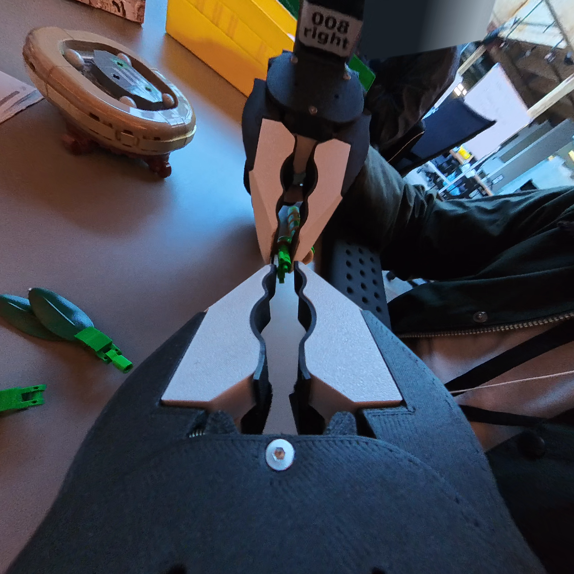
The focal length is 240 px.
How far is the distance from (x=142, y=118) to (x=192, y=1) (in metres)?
0.33

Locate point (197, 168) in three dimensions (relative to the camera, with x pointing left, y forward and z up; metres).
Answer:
(0.094, 0.253, 0.124)

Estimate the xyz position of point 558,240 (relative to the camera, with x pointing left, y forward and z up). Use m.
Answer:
(-0.275, 0.245, 0.047)

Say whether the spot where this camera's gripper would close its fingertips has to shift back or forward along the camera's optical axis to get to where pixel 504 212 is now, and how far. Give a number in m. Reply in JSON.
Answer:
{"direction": "forward", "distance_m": 0.150}

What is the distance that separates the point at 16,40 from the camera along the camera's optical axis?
20.2 centimetres

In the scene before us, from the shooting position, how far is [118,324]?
144 mm

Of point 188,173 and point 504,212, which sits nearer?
point 188,173

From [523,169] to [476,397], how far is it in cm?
630.0

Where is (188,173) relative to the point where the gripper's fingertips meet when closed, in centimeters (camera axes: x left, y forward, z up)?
(9.8, 8.8, 9.9)

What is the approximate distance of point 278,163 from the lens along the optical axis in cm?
16.2

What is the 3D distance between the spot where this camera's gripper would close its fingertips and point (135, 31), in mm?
409

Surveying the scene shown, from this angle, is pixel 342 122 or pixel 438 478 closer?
pixel 438 478

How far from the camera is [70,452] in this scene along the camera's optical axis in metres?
0.11

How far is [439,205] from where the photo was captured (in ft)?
1.15

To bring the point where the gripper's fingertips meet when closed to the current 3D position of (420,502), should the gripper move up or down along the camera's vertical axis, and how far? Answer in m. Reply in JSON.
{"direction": "down", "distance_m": 0.053}

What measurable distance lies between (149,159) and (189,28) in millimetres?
315

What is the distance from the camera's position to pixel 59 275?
0.14 m

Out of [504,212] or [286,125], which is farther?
[504,212]

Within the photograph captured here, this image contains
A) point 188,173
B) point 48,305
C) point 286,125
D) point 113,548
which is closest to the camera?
point 113,548

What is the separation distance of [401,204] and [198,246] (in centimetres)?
28.7

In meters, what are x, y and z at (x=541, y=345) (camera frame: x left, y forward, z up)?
(-0.235, 0.222, -0.054)

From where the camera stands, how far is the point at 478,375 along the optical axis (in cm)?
24.1

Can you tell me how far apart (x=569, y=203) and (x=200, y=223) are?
0.38m

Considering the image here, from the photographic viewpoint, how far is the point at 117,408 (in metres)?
0.06

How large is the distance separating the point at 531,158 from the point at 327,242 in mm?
6433

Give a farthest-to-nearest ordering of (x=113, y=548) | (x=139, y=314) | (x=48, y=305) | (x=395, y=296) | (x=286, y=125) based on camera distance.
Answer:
1. (x=395, y=296)
2. (x=286, y=125)
3. (x=139, y=314)
4. (x=48, y=305)
5. (x=113, y=548)

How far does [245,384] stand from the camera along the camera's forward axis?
0.07 m
